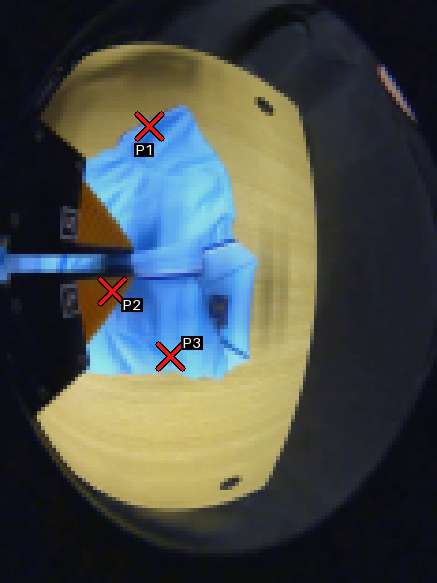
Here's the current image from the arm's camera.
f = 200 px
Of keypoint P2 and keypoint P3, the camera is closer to keypoint P2.
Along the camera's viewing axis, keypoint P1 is 6.9 in out.
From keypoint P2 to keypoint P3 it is 5.3 in.
